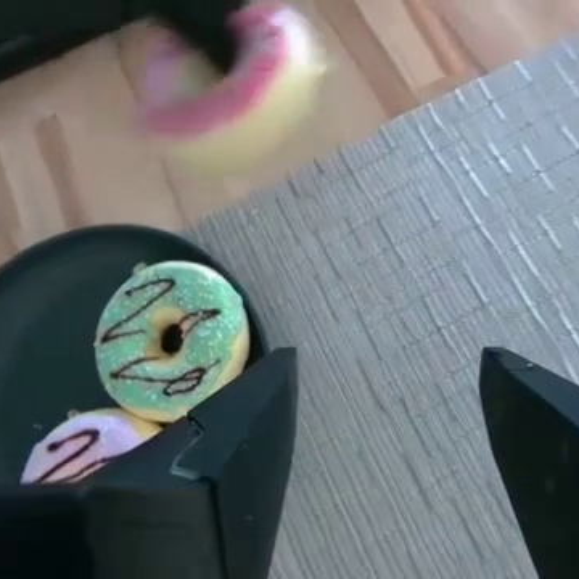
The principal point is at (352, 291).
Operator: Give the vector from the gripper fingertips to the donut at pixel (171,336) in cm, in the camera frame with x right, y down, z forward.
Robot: (-10.5, 0.7, 17.0)
